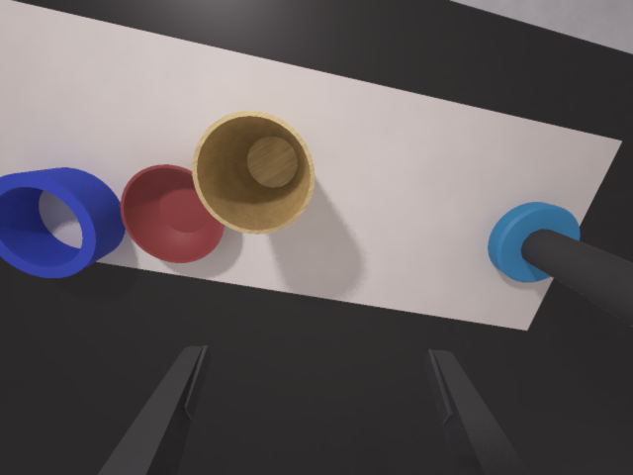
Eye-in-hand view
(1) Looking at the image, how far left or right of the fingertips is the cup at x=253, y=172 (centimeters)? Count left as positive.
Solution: 6.8
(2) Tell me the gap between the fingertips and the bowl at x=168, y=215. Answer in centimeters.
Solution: 26.2
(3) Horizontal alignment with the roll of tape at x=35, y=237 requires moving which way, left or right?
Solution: left
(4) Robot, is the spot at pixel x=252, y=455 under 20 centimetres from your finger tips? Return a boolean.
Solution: False
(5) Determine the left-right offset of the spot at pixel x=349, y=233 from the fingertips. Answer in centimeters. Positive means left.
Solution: -3.3
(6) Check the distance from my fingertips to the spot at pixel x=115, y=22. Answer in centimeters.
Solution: 32.7
